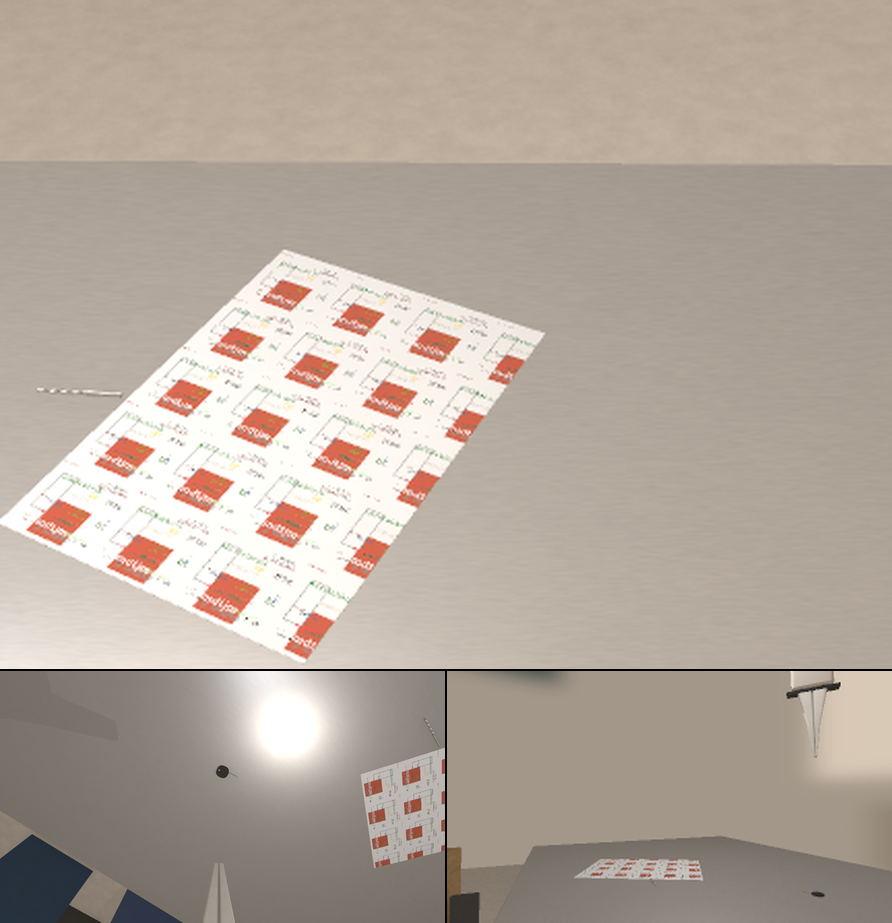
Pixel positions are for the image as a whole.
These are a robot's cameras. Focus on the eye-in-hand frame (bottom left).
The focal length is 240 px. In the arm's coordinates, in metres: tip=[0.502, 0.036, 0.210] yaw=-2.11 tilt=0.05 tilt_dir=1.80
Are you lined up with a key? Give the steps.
Key: at (225, 772)
Spot straight below the gripper: (225, 758)
Offset right in the image: about 0.000 m
Offset up in the image: about -0.025 m
Image right, in the arm's axes = (cos(yaw), sin(yaw)) = (cos(-2.11), sin(-2.11)) = (-0.513, -0.858)
Image up, in the arm's axes = (-sin(yaw), cos(yaw)) = (0.858, -0.513)
Move = offset right * image right + offset up * image up = 0.000 * (-0.513, -0.858) + (-0.025) * (0.858, -0.513) = (-0.021, 0.013) m
Goal = tip + move = (0.502, 0.036) + (-0.021, 0.013) = (0.481, 0.049) m
Length of the move = sqrt((-0.021)^2 + 0.013^2) = 0.025 m
Lined up (within 0.02 m)? 0.025 >= 0.02, so no
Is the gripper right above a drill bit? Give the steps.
Drill bit: at (433, 733)
Spot straight below the gripper: (225, 758)
Offset right in the image: about 0.309 m
Offset up in the image: about 0.044 m
Image right, in the arm's axes = (cos(yaw), sin(yaw)) = (cos(-2.11), sin(-2.11)) = (-0.513, -0.858)
Image up, in the arm's axes = (-sin(yaw), cos(yaw)) = (0.858, -0.513)
Move = offset right * image right + offset up * image up = 0.309 * (-0.513, -0.858) + 0.044 * (0.858, -0.513) = (-0.121, -0.288) m
Goal = tip + move = (0.502, 0.036) + (-0.121, -0.288) = (0.381, -0.252) m
Length of the move = sqrt((-0.121)^2 + (-0.288)^2) = 0.312 m
Lined up (within 0.02 m)? 0.312 >= 0.02, so no
